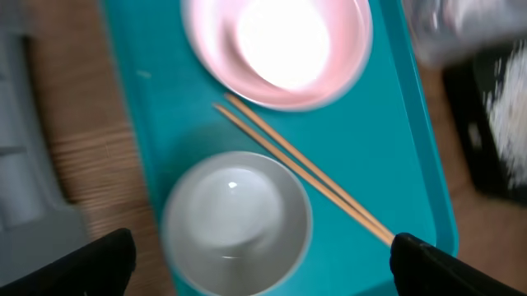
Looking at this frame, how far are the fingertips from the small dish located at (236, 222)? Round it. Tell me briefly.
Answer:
Looks like 17 cm.
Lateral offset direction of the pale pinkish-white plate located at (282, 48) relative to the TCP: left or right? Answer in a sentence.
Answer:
That's right.
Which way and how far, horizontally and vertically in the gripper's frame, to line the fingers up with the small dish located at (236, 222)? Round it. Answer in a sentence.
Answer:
Shift 3 cm left and 11 cm down.
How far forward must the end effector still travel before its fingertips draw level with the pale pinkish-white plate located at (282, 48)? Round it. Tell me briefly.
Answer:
About 23 cm, forward only.
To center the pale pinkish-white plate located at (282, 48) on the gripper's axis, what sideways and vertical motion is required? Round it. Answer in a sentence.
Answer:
Go 2 cm right and 4 cm up.
